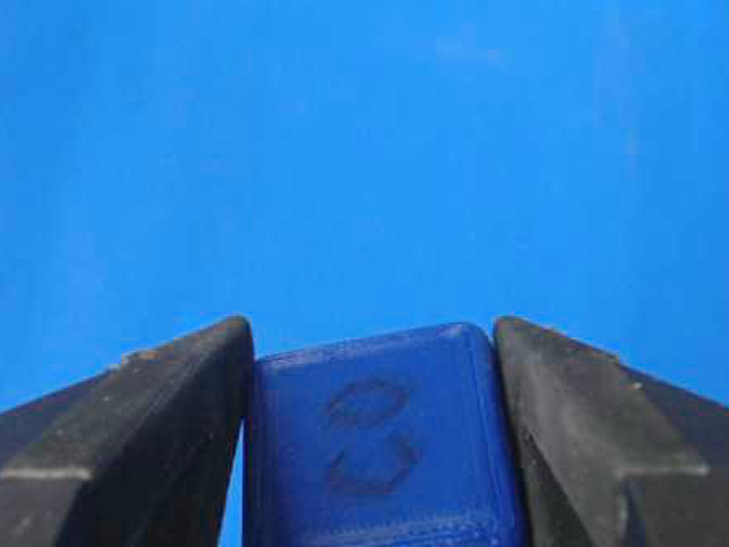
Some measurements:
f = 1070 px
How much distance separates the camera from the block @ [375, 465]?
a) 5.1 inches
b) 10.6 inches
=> a
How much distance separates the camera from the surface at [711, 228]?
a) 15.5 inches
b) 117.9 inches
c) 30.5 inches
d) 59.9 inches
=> a
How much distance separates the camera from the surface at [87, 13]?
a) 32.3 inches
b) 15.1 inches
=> b
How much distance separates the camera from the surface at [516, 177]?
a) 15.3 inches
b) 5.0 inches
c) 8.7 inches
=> a
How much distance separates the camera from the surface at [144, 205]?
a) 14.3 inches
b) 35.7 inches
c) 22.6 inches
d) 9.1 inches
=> a
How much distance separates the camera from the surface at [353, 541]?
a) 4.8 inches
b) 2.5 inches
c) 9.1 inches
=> a
